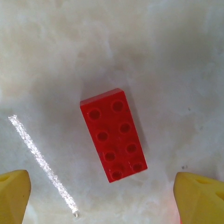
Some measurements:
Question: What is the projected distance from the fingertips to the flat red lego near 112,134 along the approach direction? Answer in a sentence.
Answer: Only counting the approach direction, the flat red lego near 112,134 is forward of the fingertip plane by 4.1 cm.

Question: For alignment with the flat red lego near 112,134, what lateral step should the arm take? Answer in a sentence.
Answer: The TCP must translate sideways to align with the flat red lego near 112,134, by 0.8 cm to the right.

